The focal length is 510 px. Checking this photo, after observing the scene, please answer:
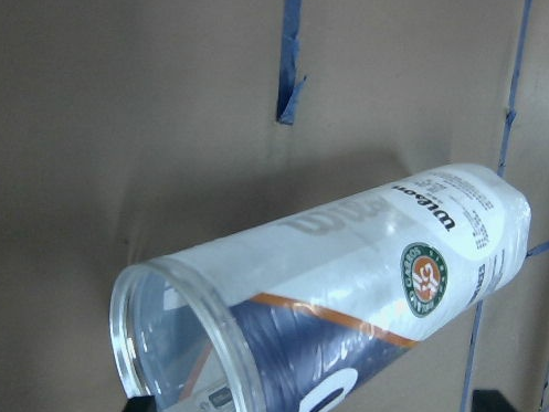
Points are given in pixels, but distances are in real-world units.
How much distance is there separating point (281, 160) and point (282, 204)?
21mm

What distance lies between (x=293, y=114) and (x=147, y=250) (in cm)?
9.2

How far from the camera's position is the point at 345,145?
0.27 m

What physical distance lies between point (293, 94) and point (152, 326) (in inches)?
4.71

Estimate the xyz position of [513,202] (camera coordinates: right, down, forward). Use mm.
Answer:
(120, -2, 257)

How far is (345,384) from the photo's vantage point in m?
0.17

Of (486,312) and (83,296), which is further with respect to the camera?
(486,312)

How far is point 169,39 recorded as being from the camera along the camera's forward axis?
0.18m

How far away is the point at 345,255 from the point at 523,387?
49.9cm

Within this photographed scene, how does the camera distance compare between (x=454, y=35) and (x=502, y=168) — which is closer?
(x=454, y=35)

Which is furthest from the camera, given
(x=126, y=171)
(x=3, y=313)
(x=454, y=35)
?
(x=454, y=35)

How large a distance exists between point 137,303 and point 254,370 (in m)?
0.06

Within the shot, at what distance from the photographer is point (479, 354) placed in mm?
456

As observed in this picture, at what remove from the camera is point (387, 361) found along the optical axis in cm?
19.2

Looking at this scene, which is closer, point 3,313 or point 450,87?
point 3,313

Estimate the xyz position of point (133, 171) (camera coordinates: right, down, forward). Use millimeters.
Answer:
(-51, -12, 185)

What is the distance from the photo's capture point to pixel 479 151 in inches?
14.73

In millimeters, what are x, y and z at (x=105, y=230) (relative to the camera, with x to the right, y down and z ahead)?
(-60, 9, 182)

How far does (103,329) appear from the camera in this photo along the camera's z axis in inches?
7.44

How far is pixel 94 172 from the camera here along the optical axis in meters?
0.17

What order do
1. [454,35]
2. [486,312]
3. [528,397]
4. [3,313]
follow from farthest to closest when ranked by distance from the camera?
[528,397], [486,312], [454,35], [3,313]

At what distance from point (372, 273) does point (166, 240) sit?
8.1 centimetres

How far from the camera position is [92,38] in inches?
6.54
